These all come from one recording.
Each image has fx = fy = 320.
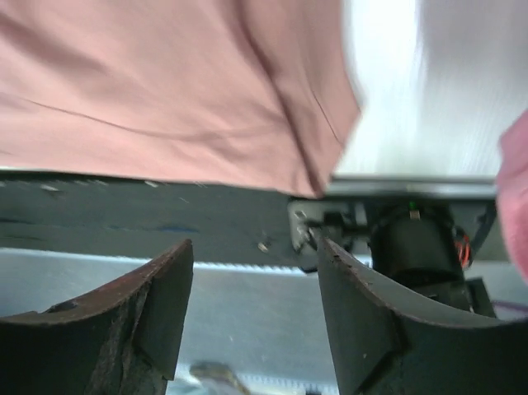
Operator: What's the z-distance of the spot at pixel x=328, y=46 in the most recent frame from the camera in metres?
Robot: about 0.189 m
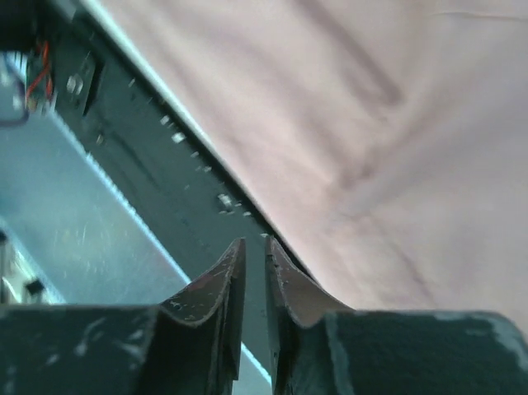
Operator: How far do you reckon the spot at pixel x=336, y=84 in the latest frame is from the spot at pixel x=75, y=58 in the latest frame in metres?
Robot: about 0.247 m
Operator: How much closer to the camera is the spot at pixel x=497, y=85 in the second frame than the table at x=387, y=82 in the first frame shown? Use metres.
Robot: 0.058 m
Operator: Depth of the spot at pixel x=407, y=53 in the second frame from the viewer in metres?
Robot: about 0.153 m
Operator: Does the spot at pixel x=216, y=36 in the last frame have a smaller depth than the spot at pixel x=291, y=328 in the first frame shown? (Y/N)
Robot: Y
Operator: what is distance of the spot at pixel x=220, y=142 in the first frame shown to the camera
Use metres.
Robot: about 0.250 m
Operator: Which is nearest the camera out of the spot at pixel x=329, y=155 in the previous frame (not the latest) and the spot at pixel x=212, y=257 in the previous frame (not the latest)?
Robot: the spot at pixel x=329, y=155 in the previous frame (not the latest)
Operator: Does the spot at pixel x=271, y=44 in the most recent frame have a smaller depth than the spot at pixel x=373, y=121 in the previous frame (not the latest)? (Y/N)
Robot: Y
